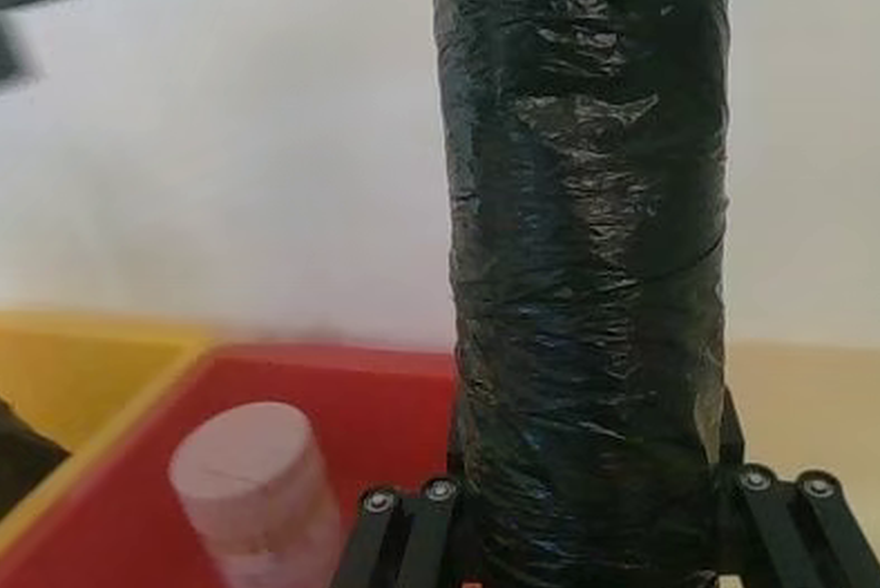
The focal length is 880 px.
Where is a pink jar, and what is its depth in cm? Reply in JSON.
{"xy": [249, 475], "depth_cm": 30.3}
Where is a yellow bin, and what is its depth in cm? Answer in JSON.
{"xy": [79, 376], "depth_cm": 43.6}
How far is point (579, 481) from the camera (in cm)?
13.2
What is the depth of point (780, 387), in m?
0.343
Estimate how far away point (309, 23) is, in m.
0.337
